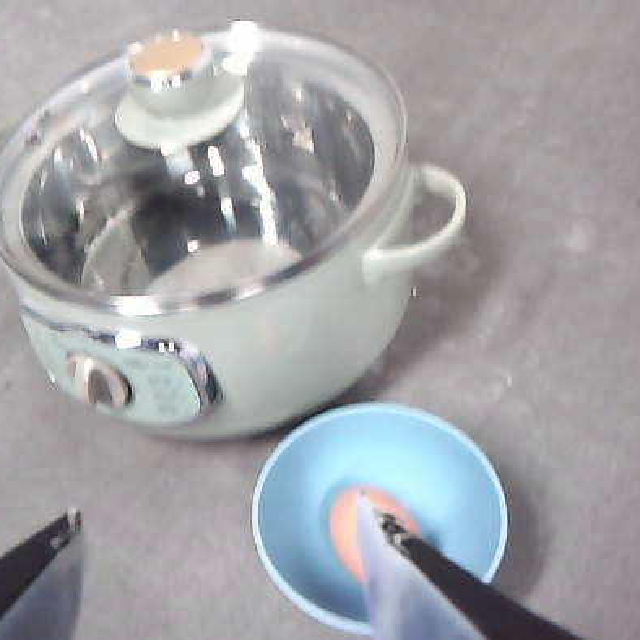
Operator: Looking at the picture, what's the actual width of the steamer at (231,350)?
Options: 506 millimeters | 240 millimeters
Robot: 240 millimeters
Operator: depth from camera for the steamer at (231,350)
Options: 738 millimeters | 89 millimeters | 364 millimeters | 180 millimeters
Robot: 364 millimeters
